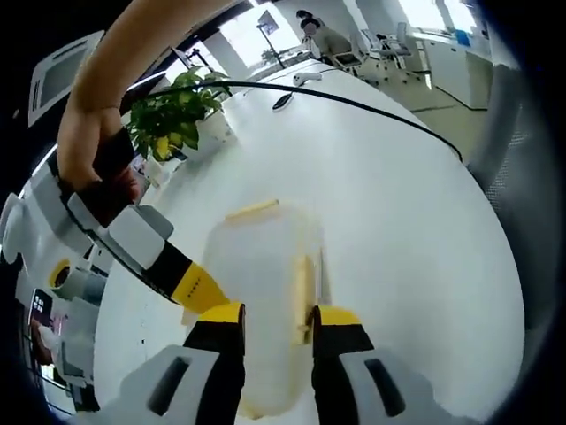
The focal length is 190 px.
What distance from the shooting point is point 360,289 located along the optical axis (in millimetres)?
163

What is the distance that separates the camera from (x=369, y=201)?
0.696 feet

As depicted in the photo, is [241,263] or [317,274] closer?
[317,274]

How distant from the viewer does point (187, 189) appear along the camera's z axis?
1.719ft

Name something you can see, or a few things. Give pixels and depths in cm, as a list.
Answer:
- potted plant (172,116): 40.8 cm
- white table (388,221): 18.5 cm

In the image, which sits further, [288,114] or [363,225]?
[288,114]

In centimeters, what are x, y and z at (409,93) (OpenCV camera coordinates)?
(155.7, -151.4, 145.1)

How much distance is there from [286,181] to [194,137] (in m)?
0.353

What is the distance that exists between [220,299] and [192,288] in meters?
0.023

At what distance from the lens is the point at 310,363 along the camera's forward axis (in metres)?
0.140

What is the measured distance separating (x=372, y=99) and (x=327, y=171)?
269mm

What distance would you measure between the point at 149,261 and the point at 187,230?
1.125 feet

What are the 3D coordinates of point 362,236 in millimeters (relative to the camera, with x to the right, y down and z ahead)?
(90, 19, 193)

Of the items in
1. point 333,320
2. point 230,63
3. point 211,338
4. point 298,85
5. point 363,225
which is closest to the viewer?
point 211,338

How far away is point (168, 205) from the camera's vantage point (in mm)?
542

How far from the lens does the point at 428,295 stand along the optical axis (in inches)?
4.82

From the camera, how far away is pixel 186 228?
1.276ft

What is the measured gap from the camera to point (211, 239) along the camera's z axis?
31.8cm
